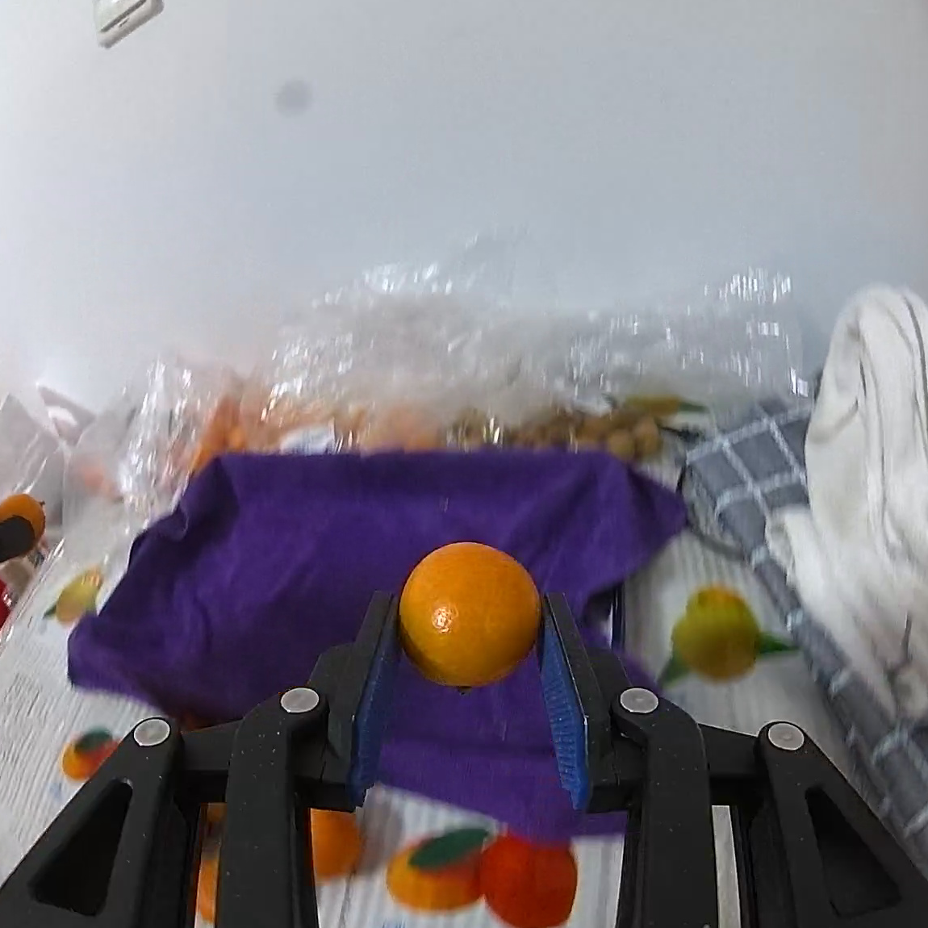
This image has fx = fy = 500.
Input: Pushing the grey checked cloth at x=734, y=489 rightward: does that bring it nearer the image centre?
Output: no
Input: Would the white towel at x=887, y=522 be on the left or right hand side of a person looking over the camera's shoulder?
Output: right
